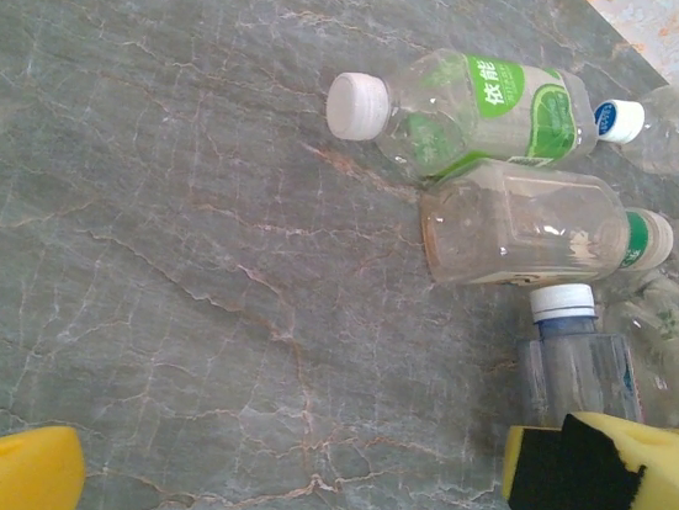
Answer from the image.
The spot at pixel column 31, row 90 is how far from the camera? 7.9 in
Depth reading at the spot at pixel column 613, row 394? 10.0 in
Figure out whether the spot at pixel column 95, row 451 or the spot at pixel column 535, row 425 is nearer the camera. The spot at pixel column 95, row 451
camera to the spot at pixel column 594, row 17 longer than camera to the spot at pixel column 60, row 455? Yes
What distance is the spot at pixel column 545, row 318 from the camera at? 10.7 in
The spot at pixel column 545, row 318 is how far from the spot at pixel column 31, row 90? 10.9 in
